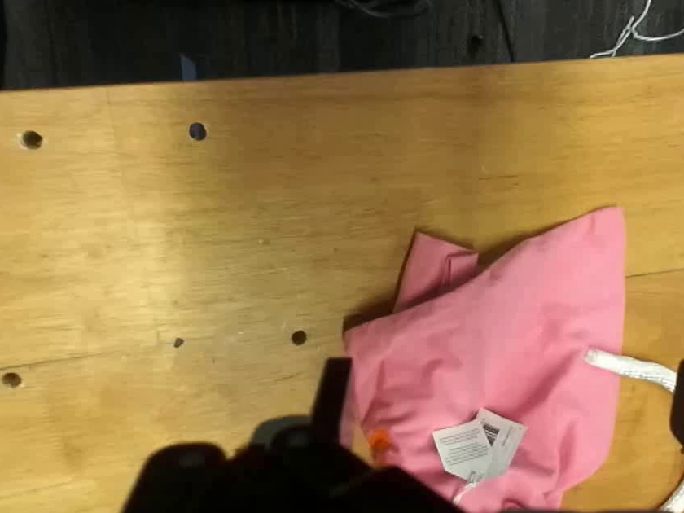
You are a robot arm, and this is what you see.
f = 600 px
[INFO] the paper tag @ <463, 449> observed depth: 37.0 centimetres
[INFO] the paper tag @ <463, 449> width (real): 3.2 centimetres
